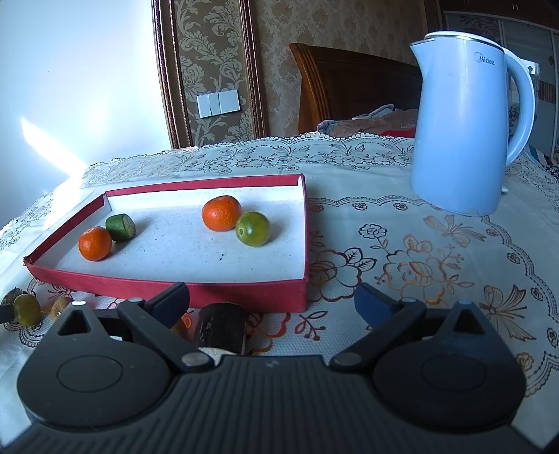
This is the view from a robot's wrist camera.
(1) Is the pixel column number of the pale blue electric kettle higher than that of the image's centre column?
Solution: yes
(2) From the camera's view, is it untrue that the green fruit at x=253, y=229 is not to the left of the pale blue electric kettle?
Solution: yes
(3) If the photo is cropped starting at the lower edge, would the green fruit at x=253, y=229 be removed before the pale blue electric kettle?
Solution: yes
